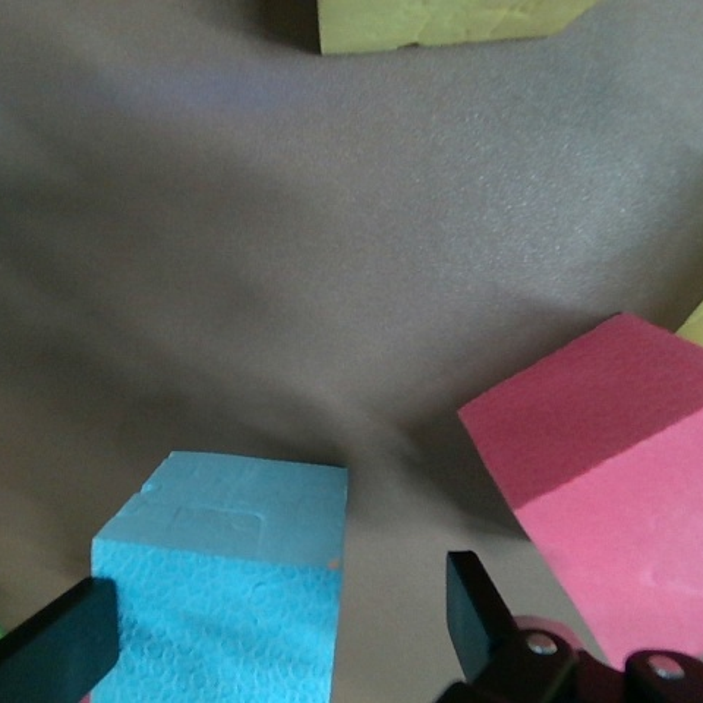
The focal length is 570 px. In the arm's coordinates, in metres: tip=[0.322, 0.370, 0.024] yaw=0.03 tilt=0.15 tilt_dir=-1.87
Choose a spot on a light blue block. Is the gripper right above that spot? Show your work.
Light blue block: pixel (229, 585)
Where the gripper would land: (280, 560)
Error right in the picture ≈ -0.010 m
Error up in the picture ≈ 0.012 m (measured in the arm's xy plane; from this camera angle, the point appears below the landing spot)
Picture right, in the arm's axes = (cos(yaw), sin(yaw)) = (cos(0.03), sin(0.03)) = (1.000, 0.030)
Picture up, in the arm's axes = (-sin(yaw), cos(yaw)) = (-0.030, 1.000)
Move = error right × picture right + error up × picture up = -0.010 × (1.000, 0.030) + 0.012 × (-0.030, 1.000) = (-0.010, 0.012) m
New position = tip + move = (0.322, 0.370) + (-0.010, 0.012) = (0.312, 0.382) m
Length of the move = √((-0.010)² + 0.012²) = 0.016 m
Lined up (within 0.02 m)? 0.016 < 0.02, so yes
